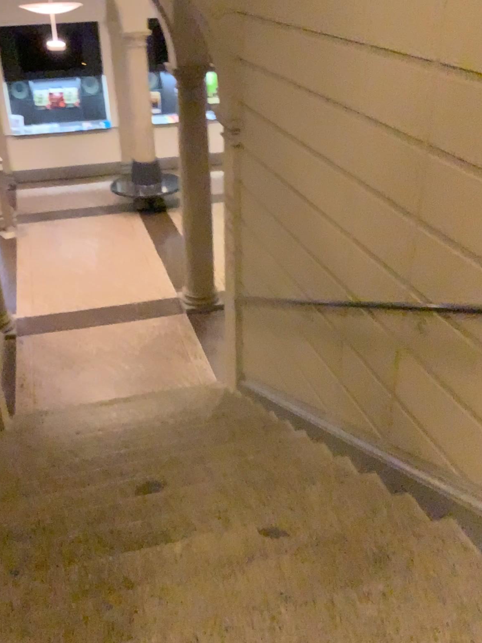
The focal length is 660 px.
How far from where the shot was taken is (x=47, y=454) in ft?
15.2

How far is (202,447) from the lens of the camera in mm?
4453

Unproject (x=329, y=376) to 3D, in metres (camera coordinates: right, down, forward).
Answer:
(0.55, 0.34, 4.09)

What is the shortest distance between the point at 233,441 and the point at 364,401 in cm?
120

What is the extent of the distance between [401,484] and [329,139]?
5.95 feet

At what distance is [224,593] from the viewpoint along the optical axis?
2437 mm

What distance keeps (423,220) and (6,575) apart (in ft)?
7.62

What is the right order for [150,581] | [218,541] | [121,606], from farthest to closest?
[218,541] > [150,581] > [121,606]

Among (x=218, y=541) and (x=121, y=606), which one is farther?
(x=218, y=541)

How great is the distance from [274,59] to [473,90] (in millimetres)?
2113

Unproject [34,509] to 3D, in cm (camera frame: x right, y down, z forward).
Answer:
(-112, 103, 357)

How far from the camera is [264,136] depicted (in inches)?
182

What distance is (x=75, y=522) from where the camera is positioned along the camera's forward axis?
3.32 metres

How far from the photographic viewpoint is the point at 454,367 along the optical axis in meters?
2.75

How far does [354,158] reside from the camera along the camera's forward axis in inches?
131

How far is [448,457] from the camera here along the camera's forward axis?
2885mm

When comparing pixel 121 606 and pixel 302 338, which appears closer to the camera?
pixel 121 606

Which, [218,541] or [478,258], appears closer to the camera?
[478,258]

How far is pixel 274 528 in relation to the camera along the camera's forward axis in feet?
9.76

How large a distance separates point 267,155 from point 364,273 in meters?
1.54

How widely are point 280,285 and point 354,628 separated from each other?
286 cm

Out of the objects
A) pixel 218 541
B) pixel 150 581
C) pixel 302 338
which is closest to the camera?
pixel 150 581

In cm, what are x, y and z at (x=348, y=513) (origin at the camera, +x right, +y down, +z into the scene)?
(50, 88, 306)
